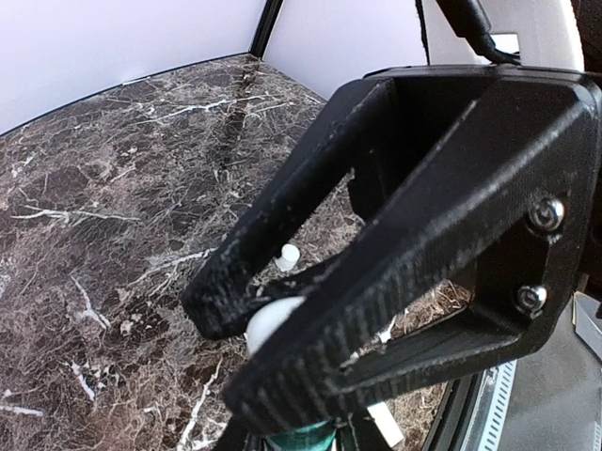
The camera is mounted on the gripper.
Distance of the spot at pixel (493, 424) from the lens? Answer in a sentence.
The spot at pixel (493, 424) sits 12.8 inches from the camera.
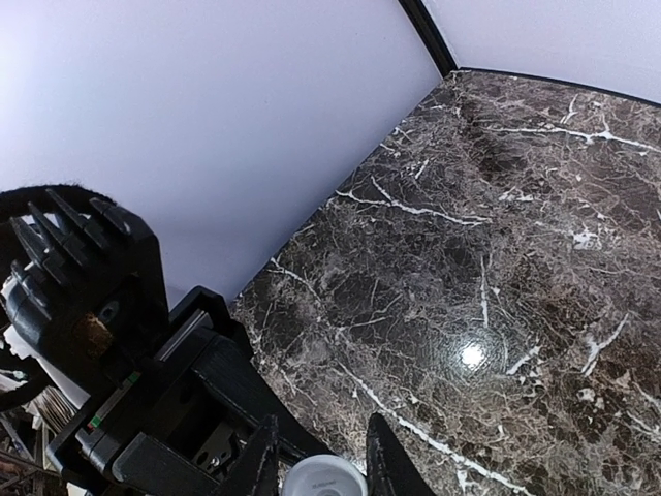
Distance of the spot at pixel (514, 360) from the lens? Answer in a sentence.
The spot at pixel (514, 360) sits 11.2 inches from the camera.
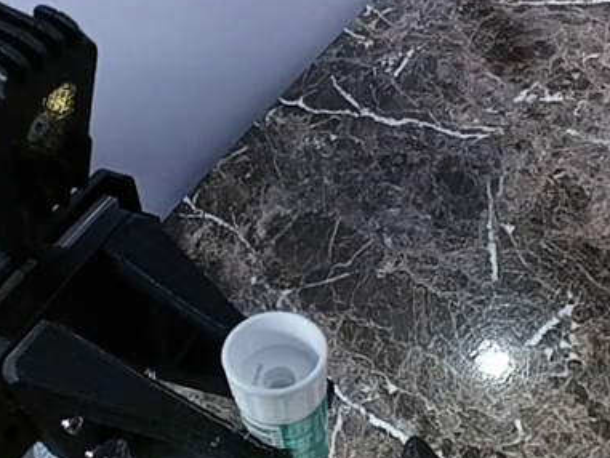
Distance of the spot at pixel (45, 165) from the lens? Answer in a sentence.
The spot at pixel (45, 165) sits 4.5 inches from the camera.
